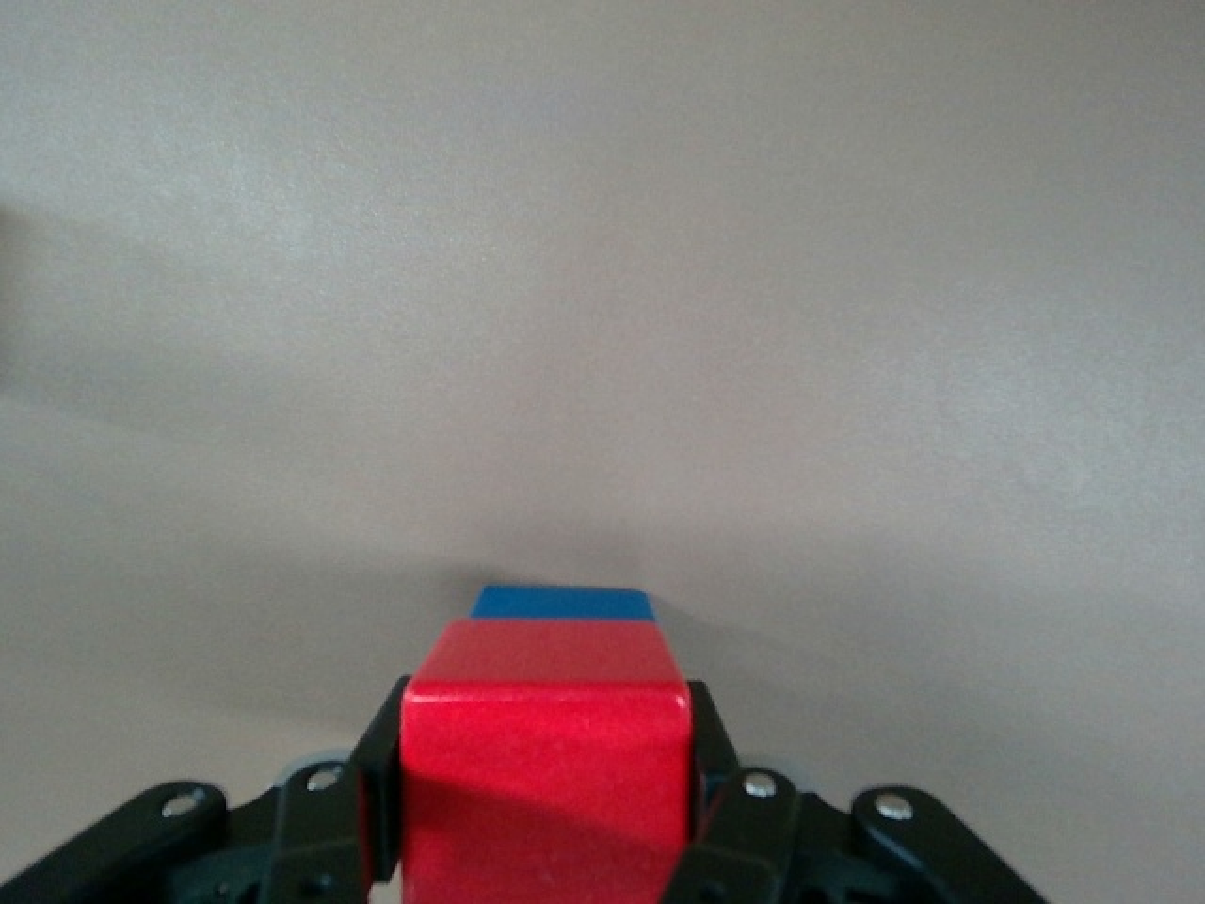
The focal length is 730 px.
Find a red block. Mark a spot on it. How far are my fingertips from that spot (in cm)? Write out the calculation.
Where the fingertips would meet: pixel (559, 720), depth ~ 16.4 cm
Red block: pixel (546, 729), depth ~ 12.6 cm
Forward = object depth - fingertip depth = 12.6 - 16.4 = -3.8 cm
Right of the fingertips ~ 0.0 cm
Down from the fingertips ~ -1.2 cm
Total distance = sqrt(forward**2 + right**2 + down**2) = sqrt((-3.8)**2 + 0.0**2 + (-1.2)**2) = 4.0 cm
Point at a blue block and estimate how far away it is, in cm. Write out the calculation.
Location: (499, 601)
Opposite edges: (477, 602), (648, 604)
Apparent size = sqrt((648 - 477)**2 + (604 - 602)**2) = 171 px
Physical size ~ 4.8 cm
Depth = focal length * physical size / apparent size = 730 * 4.8 / 171 = 20.5 cm
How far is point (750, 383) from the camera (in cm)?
21.5
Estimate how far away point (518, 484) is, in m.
0.214
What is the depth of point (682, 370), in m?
0.214
